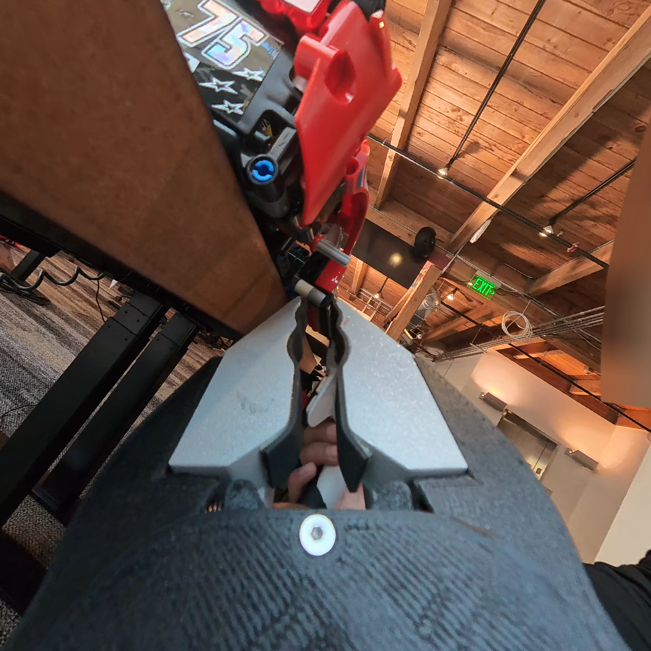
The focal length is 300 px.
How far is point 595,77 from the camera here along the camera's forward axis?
1.980 m

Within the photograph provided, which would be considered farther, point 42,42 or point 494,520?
point 494,520

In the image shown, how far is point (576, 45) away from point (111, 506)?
10.859ft

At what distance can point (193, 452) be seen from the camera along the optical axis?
66 mm

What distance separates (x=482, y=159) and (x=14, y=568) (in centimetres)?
409.8

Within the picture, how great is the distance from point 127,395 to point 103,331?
221mm

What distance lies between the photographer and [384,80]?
2.51 inches

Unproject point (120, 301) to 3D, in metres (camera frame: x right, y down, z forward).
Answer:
(-2.542, -0.298, 3.610)

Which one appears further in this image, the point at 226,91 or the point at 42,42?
the point at 226,91

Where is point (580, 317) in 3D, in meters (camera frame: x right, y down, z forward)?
(2.936, -0.083, 3.474)

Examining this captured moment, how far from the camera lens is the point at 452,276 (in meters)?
4.316

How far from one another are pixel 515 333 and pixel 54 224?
211.60 inches

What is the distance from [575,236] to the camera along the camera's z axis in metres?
3.298

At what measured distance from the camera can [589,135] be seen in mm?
2443

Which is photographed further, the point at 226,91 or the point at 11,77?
the point at 226,91

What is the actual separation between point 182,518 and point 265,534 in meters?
0.017

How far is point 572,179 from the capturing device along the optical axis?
281.1 centimetres

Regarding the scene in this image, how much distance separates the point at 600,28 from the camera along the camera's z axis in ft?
6.410

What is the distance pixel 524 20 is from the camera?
6.969ft

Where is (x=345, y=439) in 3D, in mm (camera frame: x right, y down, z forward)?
(5, 28, 72)

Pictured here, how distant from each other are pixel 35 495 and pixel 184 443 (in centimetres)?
103.9
